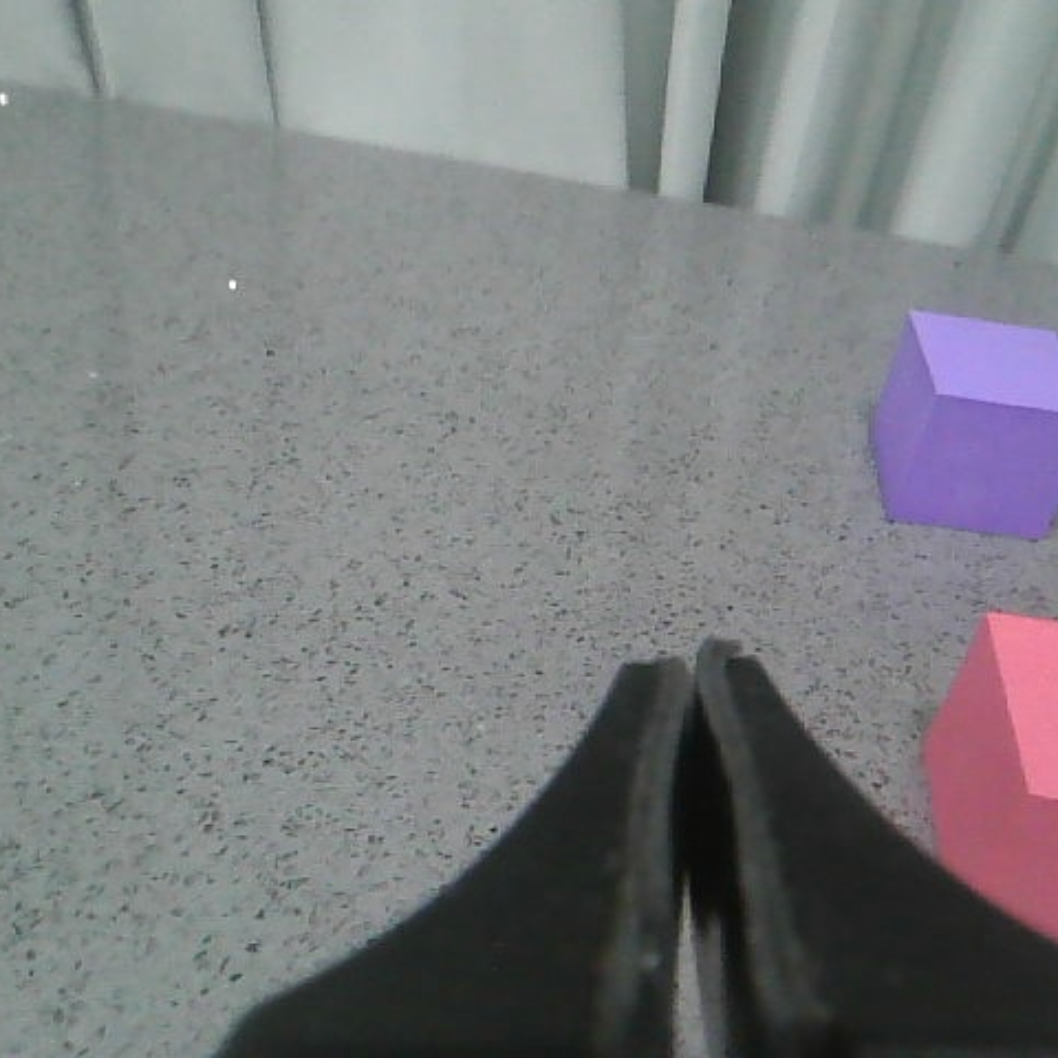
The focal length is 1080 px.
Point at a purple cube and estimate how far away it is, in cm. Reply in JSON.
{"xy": [986, 417], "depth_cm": 38.4}
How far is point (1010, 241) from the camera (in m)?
0.672
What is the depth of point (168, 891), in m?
0.256
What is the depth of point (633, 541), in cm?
37.9
